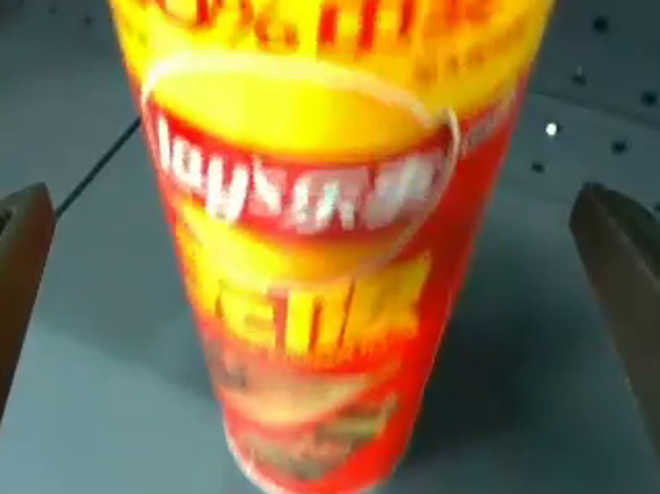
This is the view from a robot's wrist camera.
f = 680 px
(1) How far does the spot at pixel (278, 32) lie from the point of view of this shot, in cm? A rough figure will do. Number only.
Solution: 7
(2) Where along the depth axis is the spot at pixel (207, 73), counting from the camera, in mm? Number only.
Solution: 83
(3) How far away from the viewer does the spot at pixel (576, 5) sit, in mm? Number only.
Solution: 234
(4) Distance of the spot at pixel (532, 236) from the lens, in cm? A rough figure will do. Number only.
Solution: 29
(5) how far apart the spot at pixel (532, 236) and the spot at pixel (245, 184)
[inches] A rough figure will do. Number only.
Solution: 9
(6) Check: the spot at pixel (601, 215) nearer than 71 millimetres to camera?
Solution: Nope
